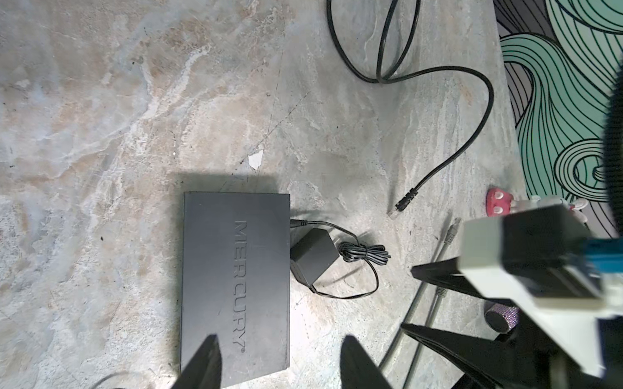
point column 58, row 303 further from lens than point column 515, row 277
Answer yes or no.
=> yes
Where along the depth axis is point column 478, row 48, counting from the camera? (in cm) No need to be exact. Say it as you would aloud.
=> fifty-three centimetres
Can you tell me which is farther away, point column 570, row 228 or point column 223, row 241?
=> point column 223, row 241
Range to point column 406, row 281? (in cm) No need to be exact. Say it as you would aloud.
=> forty-one centimetres
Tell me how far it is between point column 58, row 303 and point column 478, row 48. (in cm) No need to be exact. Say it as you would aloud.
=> sixty-seven centimetres
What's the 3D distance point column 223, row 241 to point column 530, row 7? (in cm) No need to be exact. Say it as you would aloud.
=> seventy-two centimetres
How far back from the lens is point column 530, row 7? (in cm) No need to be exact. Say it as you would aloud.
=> fifty-nine centimetres
